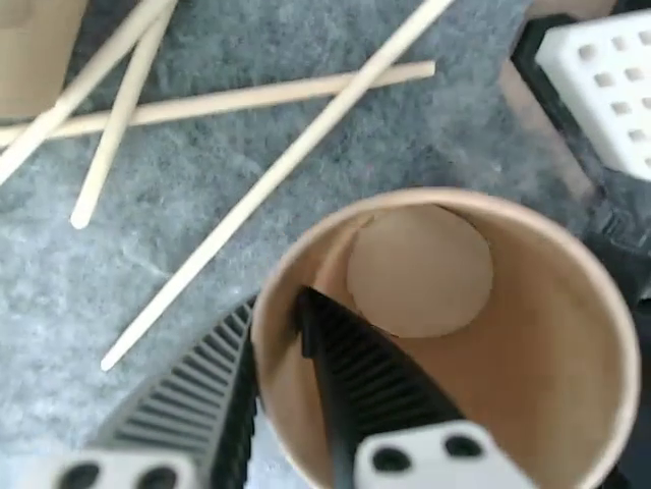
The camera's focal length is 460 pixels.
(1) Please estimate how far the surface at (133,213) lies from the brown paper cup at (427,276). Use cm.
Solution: Around 10.4cm, point to point.
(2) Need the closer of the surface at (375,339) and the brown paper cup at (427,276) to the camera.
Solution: The surface at (375,339).
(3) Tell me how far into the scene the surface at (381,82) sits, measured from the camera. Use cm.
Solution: 13.5cm or so.
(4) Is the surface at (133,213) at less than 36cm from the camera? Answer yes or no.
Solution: Yes.
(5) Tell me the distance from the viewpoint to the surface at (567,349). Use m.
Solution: The surface at (567,349) sits about 0.121m away.
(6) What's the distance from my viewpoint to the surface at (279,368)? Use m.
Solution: Close to 0.120m.
